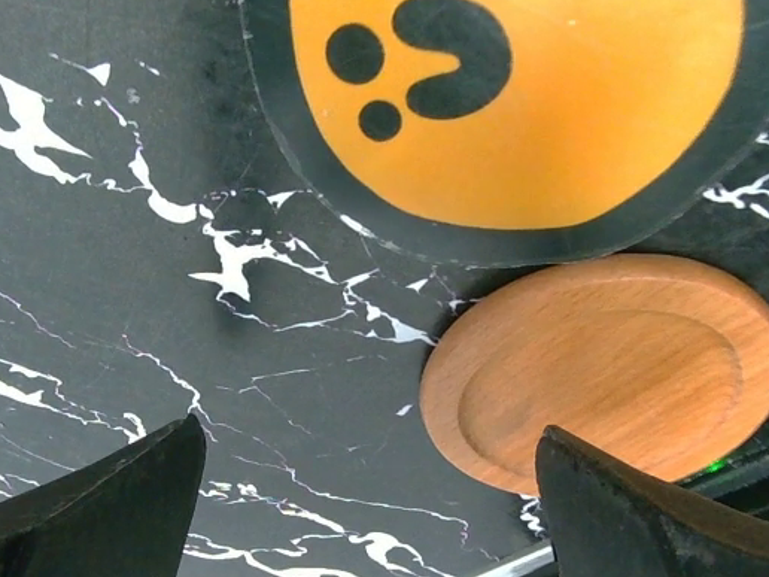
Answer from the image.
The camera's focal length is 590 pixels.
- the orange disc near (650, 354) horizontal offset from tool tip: Right by 6.8 centimeters
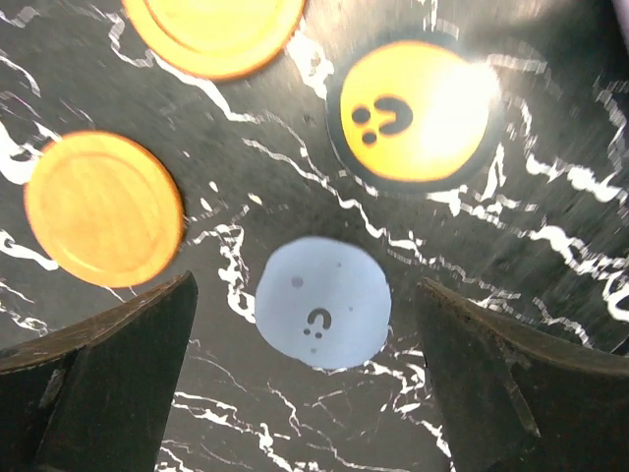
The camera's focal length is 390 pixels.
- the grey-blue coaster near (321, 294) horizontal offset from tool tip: Right by 1.0 centimeters
